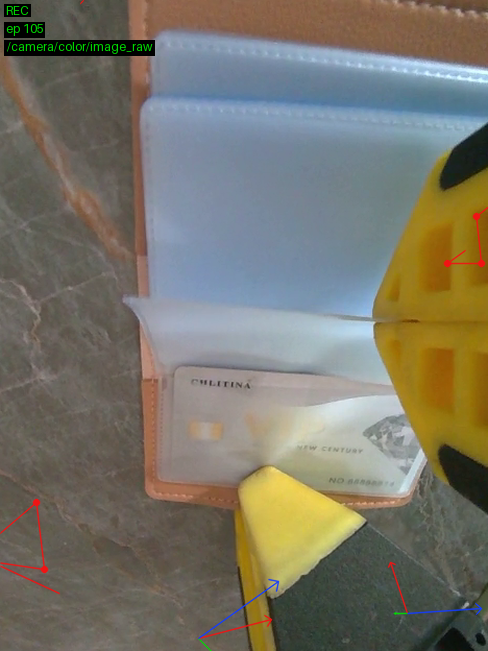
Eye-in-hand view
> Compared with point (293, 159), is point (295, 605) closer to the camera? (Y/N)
N
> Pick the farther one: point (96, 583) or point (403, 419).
point (96, 583)
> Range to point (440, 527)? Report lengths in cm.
19.6 cm
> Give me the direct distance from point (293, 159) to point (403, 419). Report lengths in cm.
8.9 cm
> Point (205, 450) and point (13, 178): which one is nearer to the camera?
point (13, 178)
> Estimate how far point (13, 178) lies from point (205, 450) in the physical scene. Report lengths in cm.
9.9 cm
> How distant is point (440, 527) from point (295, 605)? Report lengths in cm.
11.9 cm
